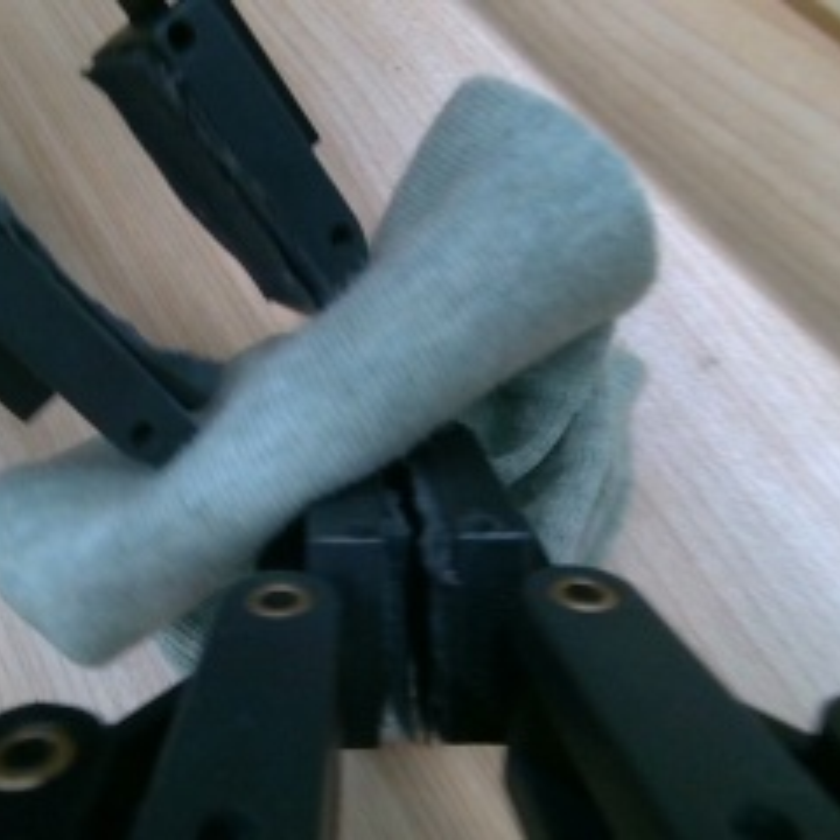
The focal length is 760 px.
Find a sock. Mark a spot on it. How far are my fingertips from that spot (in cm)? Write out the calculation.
Where the fingertips would meet: pixel (376, 478), depth: about 11.2 cm
Sock: pixel (348, 383), depth: about 6.8 cm
Forward = object depth - fingertip depth = 6.8 - 11.2 = -4.4 cm
Right of the fingertips: about -0.6 cm
Down from the fingertips: about -1.2 cm
Total distance = sqrt(forward^2 + right^2 + down^2) = sqrt((-4.4)^2 + (-0.6)^2 + (-1.2)^2) = 4.6 cm
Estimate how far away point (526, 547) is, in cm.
6.1
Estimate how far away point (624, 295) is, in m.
0.074
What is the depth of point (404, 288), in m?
0.071
